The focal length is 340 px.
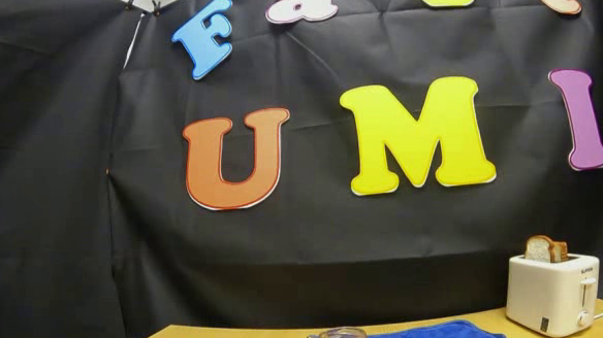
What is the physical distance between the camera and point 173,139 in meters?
0.872

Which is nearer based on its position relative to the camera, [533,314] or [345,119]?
[533,314]

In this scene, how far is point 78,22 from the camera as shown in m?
0.818

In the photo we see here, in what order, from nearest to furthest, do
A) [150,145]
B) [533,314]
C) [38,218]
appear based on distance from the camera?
[533,314] → [38,218] → [150,145]

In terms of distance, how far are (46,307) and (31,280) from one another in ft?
0.283

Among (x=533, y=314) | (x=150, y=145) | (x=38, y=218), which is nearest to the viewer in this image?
(x=533, y=314)

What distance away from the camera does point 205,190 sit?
798 mm

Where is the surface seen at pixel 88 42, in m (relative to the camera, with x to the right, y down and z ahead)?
(-0.688, -0.510, 0.853)

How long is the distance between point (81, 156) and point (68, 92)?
230 mm

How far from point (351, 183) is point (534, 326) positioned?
517 mm

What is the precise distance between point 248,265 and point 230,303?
0.403 feet

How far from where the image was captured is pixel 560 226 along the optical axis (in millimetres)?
612

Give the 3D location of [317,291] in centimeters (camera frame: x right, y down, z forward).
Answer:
(3.6, 30.3, 67.7)

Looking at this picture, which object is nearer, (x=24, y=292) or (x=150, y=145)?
(x=24, y=292)

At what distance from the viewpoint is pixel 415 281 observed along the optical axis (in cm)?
64.4

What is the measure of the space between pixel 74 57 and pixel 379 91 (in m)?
0.905

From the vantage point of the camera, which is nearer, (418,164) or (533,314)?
(533,314)

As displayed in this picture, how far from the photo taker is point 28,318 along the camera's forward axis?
1.649ft

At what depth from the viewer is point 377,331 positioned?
23.22 inches

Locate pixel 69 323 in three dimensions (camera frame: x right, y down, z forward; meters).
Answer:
(-0.595, 0.416, 0.595)

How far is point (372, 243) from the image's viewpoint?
67.3 cm

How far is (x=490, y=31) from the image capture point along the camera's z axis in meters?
0.757

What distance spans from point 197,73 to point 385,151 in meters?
0.618
